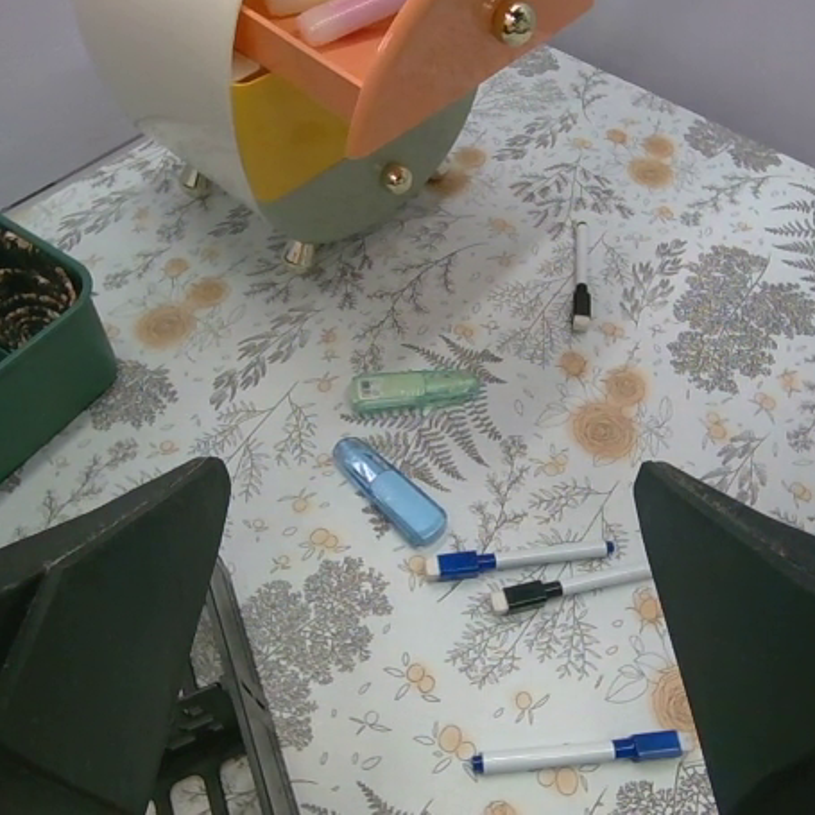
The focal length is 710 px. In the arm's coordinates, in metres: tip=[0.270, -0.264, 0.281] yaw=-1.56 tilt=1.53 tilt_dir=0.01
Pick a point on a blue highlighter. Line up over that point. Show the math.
Blue highlighter: at (405, 506)
Going straight down, the gripper lands at: (406, 735)
Gap right in the picture: about -0.005 m
Gap up in the picture: about 0.120 m
Picture right, in the arm's axes = (cos(yaw), sin(yaw)) = (cos(-1.56), sin(-1.56)) = (0.011, -1.000)
Picture up, in the arm's axes = (-sin(yaw), cos(yaw)) = (1.000, 0.011)
Move = gap right * picture right + gap up * picture up = -0.005 * (0.011, -1.000) + 0.120 * (1.000, 0.011) = (0.120, 0.006) m
New position = tip + move = (0.270, -0.264) + (0.120, 0.006) = (0.390, -0.258) m
Length of the move = sqrt(0.120^2 + 0.006^2) = 0.120 m
Lined up to begin with (within 0.02 m)? 0.120 >= 0.02, so no
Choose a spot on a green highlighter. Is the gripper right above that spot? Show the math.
Green highlighter: at (412, 389)
Going straight down, the gripper lands at: (406, 735)
Gap right in the picture: about -0.003 m
Gap up in the picture: about 0.204 m
Picture right, in the arm's axes = (cos(yaw), sin(yaw)) = (cos(-1.56), sin(-1.56)) = (0.011, -1.000)
Picture up, in the arm's axes = (-sin(yaw), cos(yaw)) = (1.000, 0.011)
Move = gap right * picture right + gap up * picture up = -0.003 * (0.011, -1.000) + 0.204 * (1.000, 0.011) = (0.204, 0.005) m
New position = tip + move = (0.270, -0.264) + (0.204, 0.005) = (0.474, -0.259) m
Length of the move = sqrt(0.204^2 + 0.005^2) = 0.204 m
Lined up (within 0.02 m)? 0.204 >= 0.02, so no
